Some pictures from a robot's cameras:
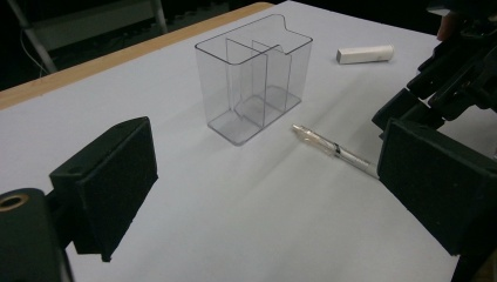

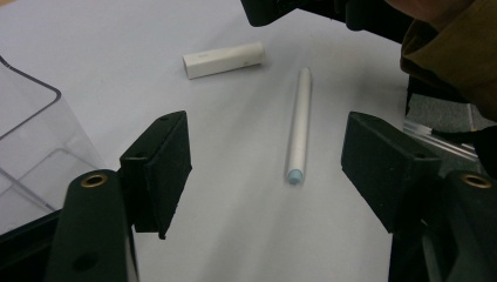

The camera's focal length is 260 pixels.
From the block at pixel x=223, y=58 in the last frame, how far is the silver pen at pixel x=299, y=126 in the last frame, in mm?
110
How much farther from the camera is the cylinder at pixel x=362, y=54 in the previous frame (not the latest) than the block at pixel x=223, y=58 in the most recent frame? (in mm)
144
